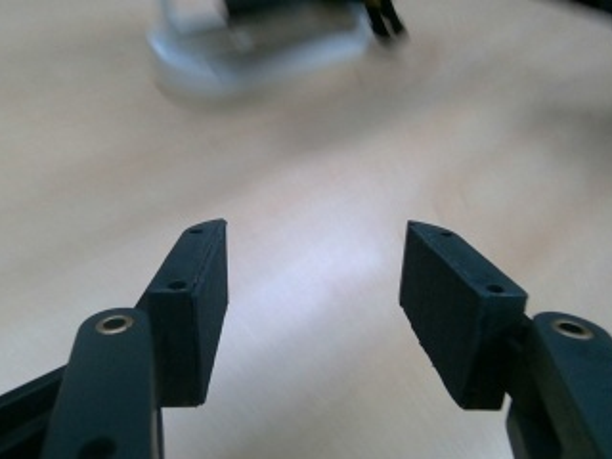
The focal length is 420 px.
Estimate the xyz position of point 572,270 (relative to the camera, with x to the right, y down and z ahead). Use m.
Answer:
(0.124, 0.019, 0.202)

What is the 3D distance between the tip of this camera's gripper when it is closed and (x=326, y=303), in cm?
5.9

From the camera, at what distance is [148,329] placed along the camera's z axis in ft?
0.210

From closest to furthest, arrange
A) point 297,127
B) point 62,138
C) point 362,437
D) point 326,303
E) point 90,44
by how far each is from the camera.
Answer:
point 362,437 → point 326,303 → point 62,138 → point 297,127 → point 90,44

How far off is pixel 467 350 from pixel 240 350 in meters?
0.093

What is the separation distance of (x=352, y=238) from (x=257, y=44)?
0.551ft

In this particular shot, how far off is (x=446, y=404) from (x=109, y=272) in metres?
0.136

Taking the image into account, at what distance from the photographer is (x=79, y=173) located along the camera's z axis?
0.642 ft

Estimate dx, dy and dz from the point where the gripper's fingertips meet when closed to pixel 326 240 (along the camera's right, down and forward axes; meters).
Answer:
(0.008, -0.003, 0.077)

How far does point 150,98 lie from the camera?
0.804ft

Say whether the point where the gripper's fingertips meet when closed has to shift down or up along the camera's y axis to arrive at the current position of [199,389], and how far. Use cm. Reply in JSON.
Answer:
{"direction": "down", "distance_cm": 2.2}

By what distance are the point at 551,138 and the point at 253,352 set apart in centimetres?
24.1

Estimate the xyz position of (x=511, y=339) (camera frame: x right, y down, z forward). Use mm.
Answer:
(35, 19, 74)

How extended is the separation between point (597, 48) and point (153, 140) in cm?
40.2

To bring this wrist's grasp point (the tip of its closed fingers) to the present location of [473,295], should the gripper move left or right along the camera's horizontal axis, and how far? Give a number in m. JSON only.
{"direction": "right", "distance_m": 0.028}

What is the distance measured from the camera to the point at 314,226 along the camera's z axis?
0.195m

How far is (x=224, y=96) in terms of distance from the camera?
253 millimetres

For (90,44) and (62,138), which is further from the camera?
(90,44)

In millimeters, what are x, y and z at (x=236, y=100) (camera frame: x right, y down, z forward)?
(-44, -81, 256)

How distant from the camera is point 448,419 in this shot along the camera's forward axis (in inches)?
5.74

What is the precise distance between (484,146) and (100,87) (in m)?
0.238

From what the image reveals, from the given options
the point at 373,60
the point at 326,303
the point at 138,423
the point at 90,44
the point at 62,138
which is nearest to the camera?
the point at 138,423

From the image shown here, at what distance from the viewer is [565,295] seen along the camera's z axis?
7.53 inches

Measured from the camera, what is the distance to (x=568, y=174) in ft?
0.826

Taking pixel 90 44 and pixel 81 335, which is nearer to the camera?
pixel 81 335

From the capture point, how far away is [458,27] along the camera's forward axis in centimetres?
38.8

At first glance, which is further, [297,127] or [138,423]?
[297,127]
